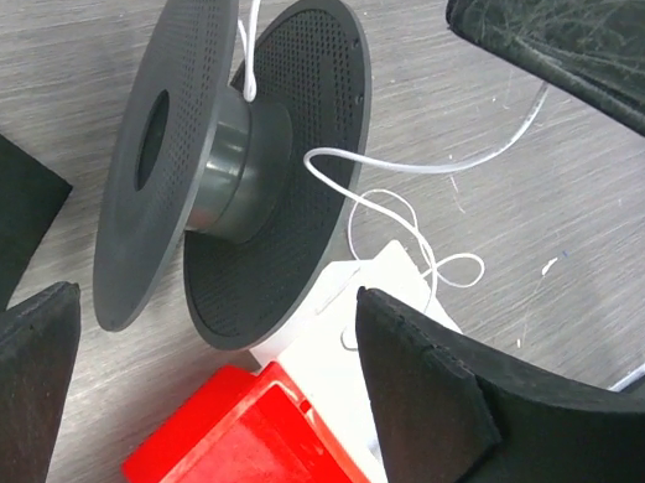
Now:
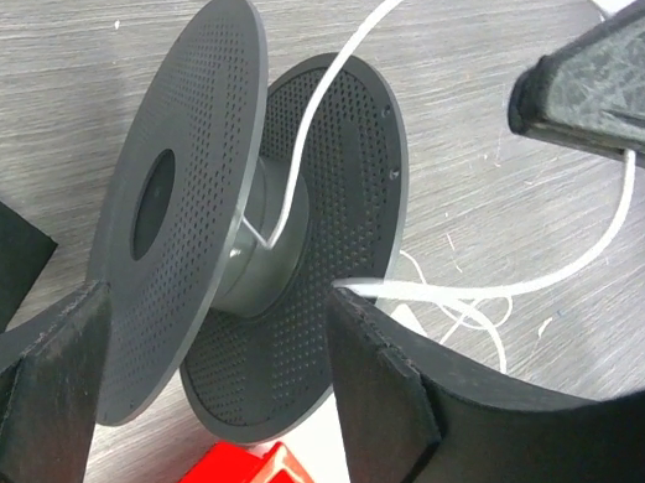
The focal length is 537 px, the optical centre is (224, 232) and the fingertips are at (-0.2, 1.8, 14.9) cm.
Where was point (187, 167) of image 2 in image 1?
[179, 103]
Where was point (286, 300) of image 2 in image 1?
[272, 224]
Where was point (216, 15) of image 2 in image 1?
out of view
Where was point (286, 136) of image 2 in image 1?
[276, 77]
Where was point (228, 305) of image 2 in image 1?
[220, 231]
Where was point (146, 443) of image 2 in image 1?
[158, 366]
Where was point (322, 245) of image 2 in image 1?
[301, 171]
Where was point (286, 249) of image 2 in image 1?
[270, 176]
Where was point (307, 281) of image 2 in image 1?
[289, 204]
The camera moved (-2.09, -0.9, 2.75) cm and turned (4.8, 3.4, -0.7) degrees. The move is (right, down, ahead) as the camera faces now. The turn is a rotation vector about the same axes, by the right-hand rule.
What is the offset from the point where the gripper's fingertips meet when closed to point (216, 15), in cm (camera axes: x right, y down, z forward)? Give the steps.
Match in image 1: out of view, so can't triangulate
Estimated depth ~ 21.9 cm
Right of the camera = (x - centre x) * depth / focal length = (216 - 224) * 21.9 / 537 = -0.3 cm
Down from the camera = (y - centre y) * depth / focal length = (15 - 232) * 21.9 / 537 = -8.8 cm
Offset = (right, down, depth) - fingertips = (-0.3, -8.8, 21.9) - (-0.2, 1.8, 14.9) = (-0.1, -10.6, 7.0) cm
If I closed now, would that point be between the fingertips? no
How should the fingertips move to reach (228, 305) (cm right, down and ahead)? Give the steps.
Match in image 1: (220, 231)
Lens distortion: small
Corrected for the turn = (220, 231) rotated by (-4.8, -3.4, 0.7) degrees = (188, 276)
Disparity in x = 188 - 228 = -40 px
Pixels from centre = 188 - 224 = -36 px
Depth = (focal length * move right - pixels from centre * move ahead) / disparity = (537 * (-2.09) - (-36) * 2.75) / (-40) = (-1122.33 - (-99)) / (-40) = -1023.33 / (-40) = 25.6 cm
Right of the camera = (x - centre x) * depth / focal length = (228 - 224) * 25.6 / 537 = 0.2 cm
Down from the camera = (y - centre y) * depth / focal length = (305 - 232) * 25.6 / 537 = 3.5 cm
Offset = (right, down, depth) - fingertips = (0.2, 3.5, 25.6) - (-0.2, 1.8, 14.9) = (0.4, 1.7, 10.7) cm
If I closed now, would that point be between the fingertips? no
